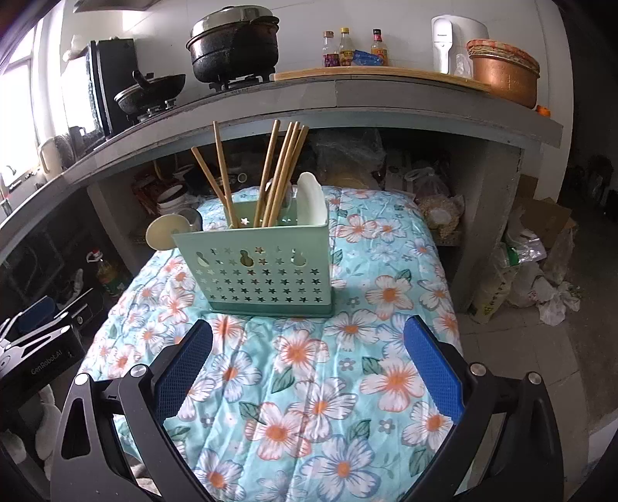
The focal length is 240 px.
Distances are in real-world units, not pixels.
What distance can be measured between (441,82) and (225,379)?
0.611 meters

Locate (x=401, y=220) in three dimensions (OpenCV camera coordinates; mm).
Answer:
(186, -68, 433)

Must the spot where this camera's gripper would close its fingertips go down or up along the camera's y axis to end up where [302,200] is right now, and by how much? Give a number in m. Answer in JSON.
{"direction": "up", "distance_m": 0.098}

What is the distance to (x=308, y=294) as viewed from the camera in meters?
0.291

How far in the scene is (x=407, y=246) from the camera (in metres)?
0.380

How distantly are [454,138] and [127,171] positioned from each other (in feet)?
4.357

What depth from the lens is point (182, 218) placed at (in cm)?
25.5

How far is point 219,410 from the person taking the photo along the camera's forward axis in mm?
214

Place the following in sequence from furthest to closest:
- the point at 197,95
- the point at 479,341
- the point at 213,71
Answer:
the point at 197,95, the point at 479,341, the point at 213,71

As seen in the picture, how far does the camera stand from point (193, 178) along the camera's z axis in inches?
39.38

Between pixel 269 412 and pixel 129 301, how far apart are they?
323mm

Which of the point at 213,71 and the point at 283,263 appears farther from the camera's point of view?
the point at 213,71

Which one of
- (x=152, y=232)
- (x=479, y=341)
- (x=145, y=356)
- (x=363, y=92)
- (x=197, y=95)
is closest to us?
(x=152, y=232)

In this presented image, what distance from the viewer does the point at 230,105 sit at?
0.419 meters

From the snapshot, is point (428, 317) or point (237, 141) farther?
point (237, 141)

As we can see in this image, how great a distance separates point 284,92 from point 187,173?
2.750 ft

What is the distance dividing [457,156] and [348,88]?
1.572 ft

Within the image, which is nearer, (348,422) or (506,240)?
(348,422)

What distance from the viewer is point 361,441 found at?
177 millimetres

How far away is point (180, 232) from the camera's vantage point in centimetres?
26.0

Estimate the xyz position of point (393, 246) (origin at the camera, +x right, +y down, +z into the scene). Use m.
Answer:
(0.147, -0.015, 0.381)

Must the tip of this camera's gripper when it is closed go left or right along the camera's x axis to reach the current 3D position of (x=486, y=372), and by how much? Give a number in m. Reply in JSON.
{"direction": "right", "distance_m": 0.061}

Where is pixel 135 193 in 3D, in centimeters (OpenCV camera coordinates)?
(-79.1, -28.5, 86.8)

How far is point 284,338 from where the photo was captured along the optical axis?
28.6 centimetres

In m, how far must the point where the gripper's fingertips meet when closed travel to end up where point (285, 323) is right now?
0.186

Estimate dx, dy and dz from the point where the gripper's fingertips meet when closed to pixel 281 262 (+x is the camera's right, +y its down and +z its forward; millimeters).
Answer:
(-28, -29, 131)

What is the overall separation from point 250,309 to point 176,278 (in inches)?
6.21
